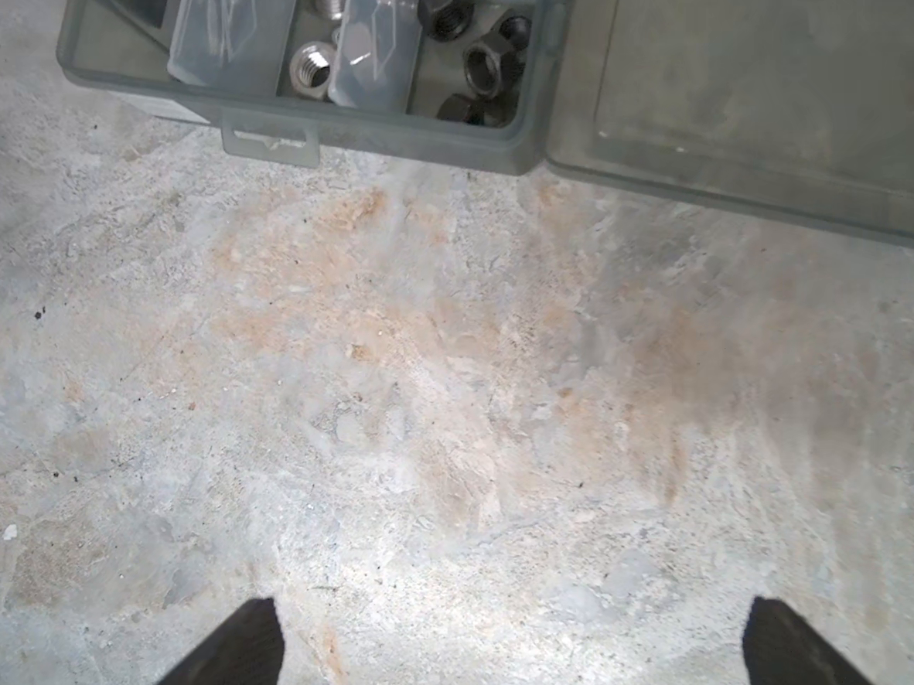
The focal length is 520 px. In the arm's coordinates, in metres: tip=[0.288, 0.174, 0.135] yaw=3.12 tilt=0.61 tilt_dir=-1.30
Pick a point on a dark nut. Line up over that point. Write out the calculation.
Dark nut: at (445, 5)
Where the gripper would land: (563, 497)
Error right in the image ~ -0.042 m
Error up in the image ~ 0.188 m
Image right, in the arm's axes = (cos(yaw), sin(yaw)) = (cos(3.12), sin(3.12)) = (-1.000, 0.022)
Image up, in the arm's axes = (-sin(yaw), cos(yaw)) = (-0.022, -1.000)
Move = error right * image right + error up * image up = -0.042 * (-1.000, 0.022) + 0.188 * (-0.022, -1.000) = (0.038, -0.189) m
New position = tip + move = (0.288, 0.174) + (0.038, -0.189) = (0.326, -0.015) m
Distance to move = sqrt(0.038**2 + (-0.189)**2) = 0.193 m
Lined up before the move (within 0.02 m)? 0.193 >= 0.02, so no
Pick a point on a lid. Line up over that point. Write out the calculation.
Lid: at (867, 21)
Where the gripper would land: (563, 497)
Error right in the image ~ 0.123 m
Error up in the image ~ 0.175 m
Image right, in the arm's axes = (cos(yaw), sin(yaw)) = (cos(3.12), sin(3.12)) = (-1.000, 0.022)
Image up, in the arm's axes = (-sin(yaw), cos(yaw)) = (-0.022, -1.000)
Move = error right * image right + error up * image up = 0.123 * (-1.000, 0.022) + 0.175 * (-0.022, -1.000) = (-0.127, -0.172) m
New position = tip + move = (0.288, 0.174) + (-0.127, -0.172) = (0.161, 0.002) m
Distance to move = sqrt((-0.127)**2 + (-0.172)**2) = 0.214 m
Lined up before the move (within 0.02 m)? 0.214 >= 0.02, so no
